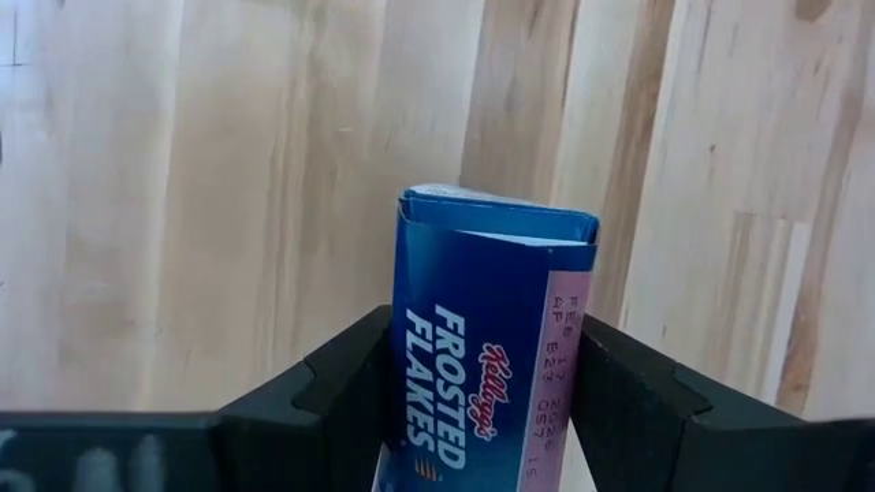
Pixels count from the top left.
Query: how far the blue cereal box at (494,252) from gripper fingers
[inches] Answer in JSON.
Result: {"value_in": 1.4}
